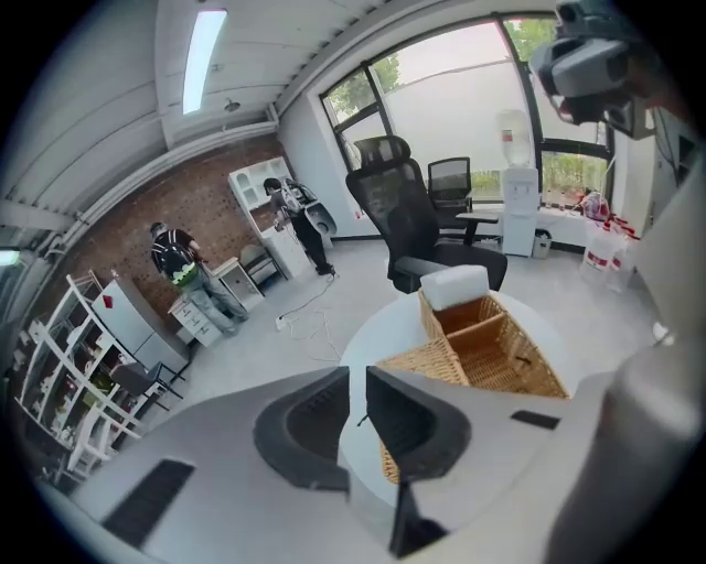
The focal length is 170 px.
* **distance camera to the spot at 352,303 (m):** 1.65
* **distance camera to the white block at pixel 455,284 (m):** 0.25
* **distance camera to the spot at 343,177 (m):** 2.52
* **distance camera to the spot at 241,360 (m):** 1.48
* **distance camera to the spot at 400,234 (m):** 0.85
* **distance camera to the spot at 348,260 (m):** 2.50
